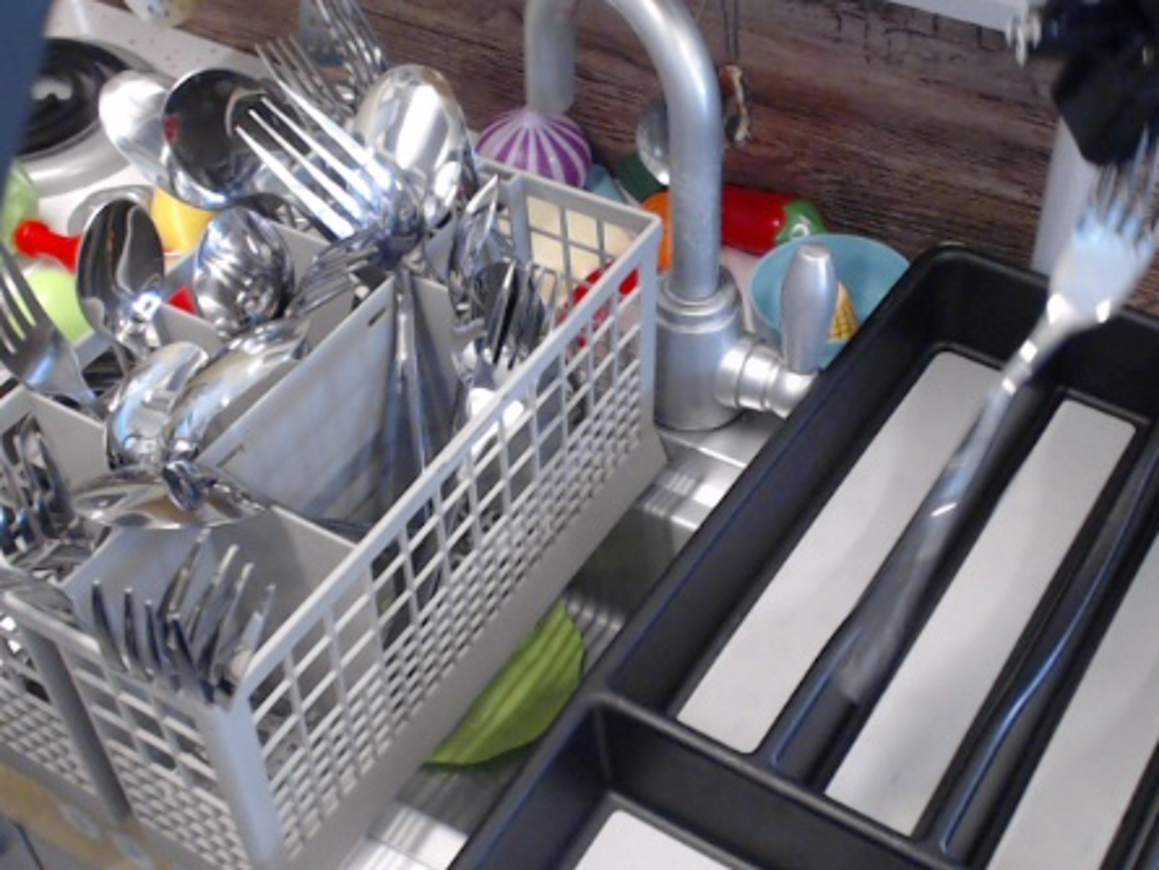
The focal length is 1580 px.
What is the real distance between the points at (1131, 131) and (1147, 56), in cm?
4.6
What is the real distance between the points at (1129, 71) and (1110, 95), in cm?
2.0
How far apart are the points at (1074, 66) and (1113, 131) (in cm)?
2.3
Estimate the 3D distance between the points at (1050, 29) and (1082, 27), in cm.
1.0
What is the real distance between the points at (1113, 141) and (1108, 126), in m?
0.010
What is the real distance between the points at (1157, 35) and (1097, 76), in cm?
3.5
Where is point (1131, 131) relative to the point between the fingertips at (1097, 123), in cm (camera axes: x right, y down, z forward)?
0.9, 0.3, -0.3
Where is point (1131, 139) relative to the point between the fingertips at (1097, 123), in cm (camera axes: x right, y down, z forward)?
0.9, 0.5, -0.3
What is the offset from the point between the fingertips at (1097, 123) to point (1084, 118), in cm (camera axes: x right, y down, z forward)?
-0.6, 0.1, -1.1
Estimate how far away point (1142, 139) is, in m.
0.437
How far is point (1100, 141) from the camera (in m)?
0.424
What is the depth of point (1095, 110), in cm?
42.8
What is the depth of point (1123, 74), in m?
0.403
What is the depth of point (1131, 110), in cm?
41.2
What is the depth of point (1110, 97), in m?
0.410
